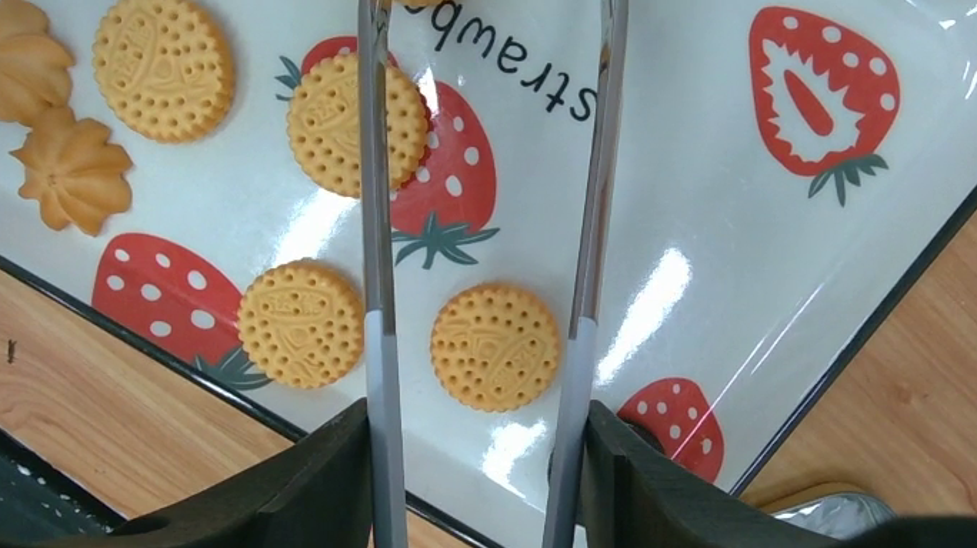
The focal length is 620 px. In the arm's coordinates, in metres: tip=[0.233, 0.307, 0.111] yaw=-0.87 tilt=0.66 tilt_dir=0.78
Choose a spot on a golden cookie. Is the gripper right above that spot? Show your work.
Golden cookie: pixel (494, 337)
Going straight down, the gripper lands at: (501, 343)
Offset right in the picture ≈ -0.002 m
Offset up in the picture ≈ 0.002 m
Picture right, in the arm's axes = (cos(yaw), sin(yaw)) = (cos(-0.87), sin(-0.87)) = (0.645, -0.764)
Picture up, in the arm's axes = (-sin(yaw), cos(yaw)) = (0.764, 0.645)
Move = offset right · picture right + offset up · picture up = -0.002 · (0.645, -0.764) + 0.002 · (0.764, 0.645) = (0.000, 0.003) m
New position = tip + move = (0.233, 0.307) + (0.000, 0.003) = (0.233, 0.310) m
Length of the move = √(0.000² + 0.003²) = 0.003 m
Lined up (within 0.02 m)? 0.003 < 0.02, so yes
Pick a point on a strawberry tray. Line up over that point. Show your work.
Strawberry tray: pixel (836, 116)
Going straight down, the gripper lands at: (501, 343)
Offset right in the picture ≈ 0.113 m
Offset up in the picture ≈ 0.080 m
Picture right, in the arm's axes = (cos(yaw), sin(yaw)) = (cos(-0.87), sin(-0.87)) = (0.645, -0.764)
Picture up, in the arm's axes = (-sin(yaw), cos(yaw)) = (0.764, 0.645)
Move = offset right · picture right + offset up · picture up = 0.113 · (0.645, -0.764) + 0.080 · (0.764, 0.645) = (0.134, -0.035) m
New position = tip + move = (0.233, 0.307) + (0.134, -0.035) = (0.367, 0.272) m
Length of the move = √(0.134² + (-0.035)²) = 0.138 m
Lined up already (within 0.02 m)? 0.138 ≥ 0.02, so no
